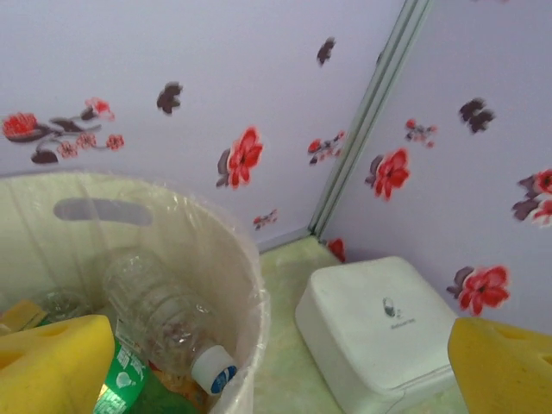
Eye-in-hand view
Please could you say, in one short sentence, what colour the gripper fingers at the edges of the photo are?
The gripper fingers are yellow.
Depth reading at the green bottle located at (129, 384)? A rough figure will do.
Maybe 22 cm.
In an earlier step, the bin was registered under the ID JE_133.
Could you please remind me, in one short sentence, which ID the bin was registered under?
The bin was registered under the ID JE_133.
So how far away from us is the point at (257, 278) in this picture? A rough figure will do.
About 26 cm.
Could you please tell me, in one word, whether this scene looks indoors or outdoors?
Indoors
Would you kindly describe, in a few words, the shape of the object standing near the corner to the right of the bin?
Boxy with rounded corners
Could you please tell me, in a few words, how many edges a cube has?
Twelve edges
